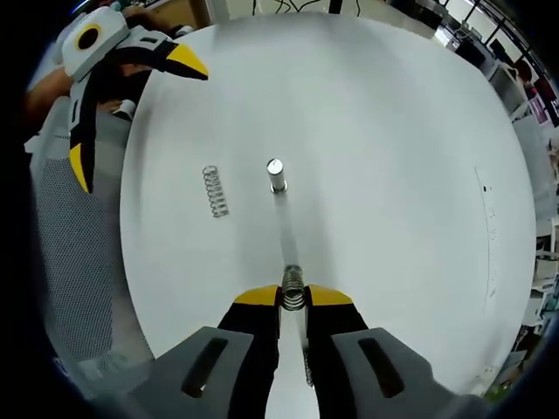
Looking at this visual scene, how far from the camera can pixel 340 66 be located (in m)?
0.21

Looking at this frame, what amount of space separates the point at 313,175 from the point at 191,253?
0.490 ft

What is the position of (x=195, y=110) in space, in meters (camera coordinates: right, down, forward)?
(-0.121, -0.126, 0.199)

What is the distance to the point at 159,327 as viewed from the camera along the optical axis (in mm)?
153

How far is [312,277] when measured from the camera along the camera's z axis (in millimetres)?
167

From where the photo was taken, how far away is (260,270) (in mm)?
168

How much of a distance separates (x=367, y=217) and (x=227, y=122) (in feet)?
0.62

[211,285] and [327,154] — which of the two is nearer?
[211,285]

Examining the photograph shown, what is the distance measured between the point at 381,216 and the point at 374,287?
0.07m

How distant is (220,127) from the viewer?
0.19 m

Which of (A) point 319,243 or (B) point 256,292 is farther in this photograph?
(A) point 319,243

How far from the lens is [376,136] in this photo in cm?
19.3

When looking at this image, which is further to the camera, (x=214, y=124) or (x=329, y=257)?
(x=214, y=124)

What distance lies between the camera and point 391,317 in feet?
0.52

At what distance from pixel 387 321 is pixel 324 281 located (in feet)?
0.32

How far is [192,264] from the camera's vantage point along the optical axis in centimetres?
16.8

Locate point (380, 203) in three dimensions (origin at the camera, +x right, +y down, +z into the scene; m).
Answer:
(0.098, -0.003, 0.180)
